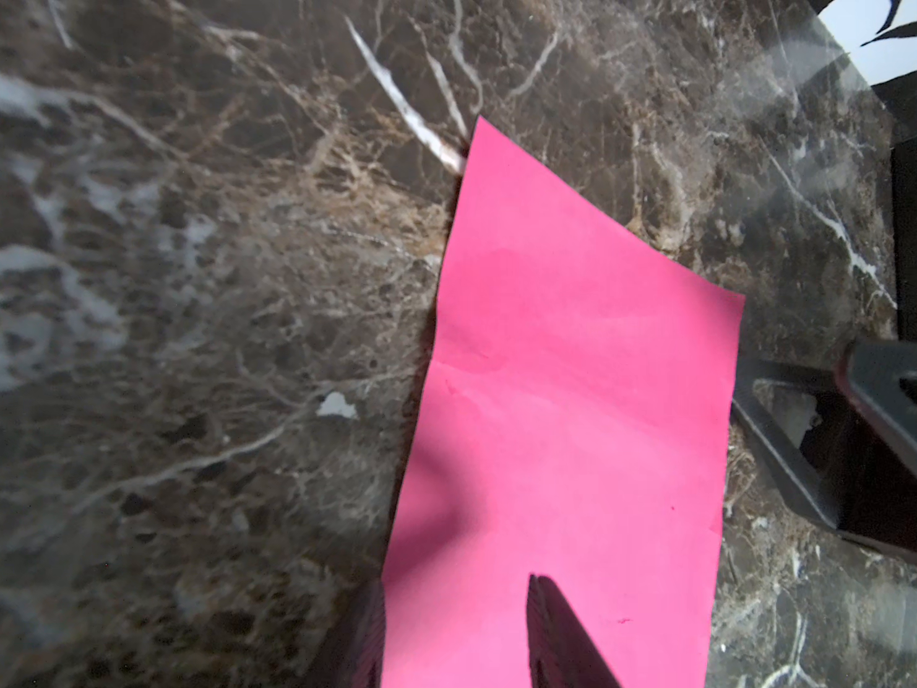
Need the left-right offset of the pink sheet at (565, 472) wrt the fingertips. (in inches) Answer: Best guess: 1.4 in right.
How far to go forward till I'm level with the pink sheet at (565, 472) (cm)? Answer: 3.7 cm.
